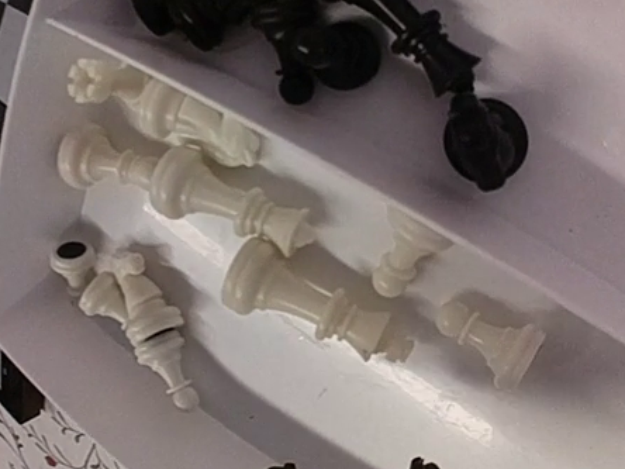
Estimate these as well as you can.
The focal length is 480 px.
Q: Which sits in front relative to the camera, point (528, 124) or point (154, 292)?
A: point (528, 124)
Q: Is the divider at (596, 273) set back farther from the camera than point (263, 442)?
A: no
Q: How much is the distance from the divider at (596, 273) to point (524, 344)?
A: 2.3 cm
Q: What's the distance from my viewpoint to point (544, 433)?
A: 10.5 cm
